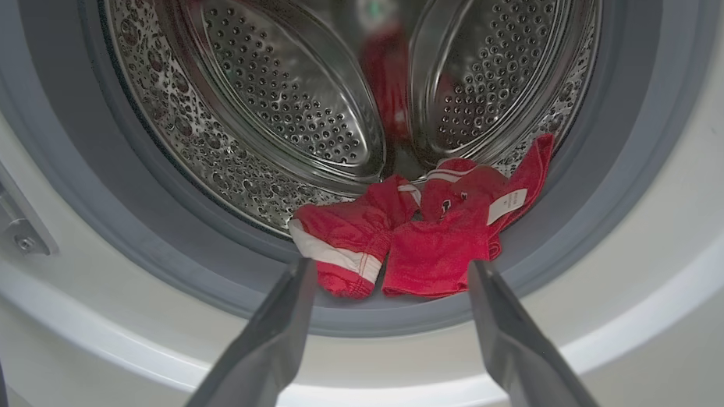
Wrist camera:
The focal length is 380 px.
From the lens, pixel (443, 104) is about 52.6cm away.
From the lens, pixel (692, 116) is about 17.5cm away.
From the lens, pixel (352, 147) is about 56.9cm away.
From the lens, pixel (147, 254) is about 23.9cm away.
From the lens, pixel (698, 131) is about 17.8cm away.
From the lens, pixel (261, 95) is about 54.4cm away.
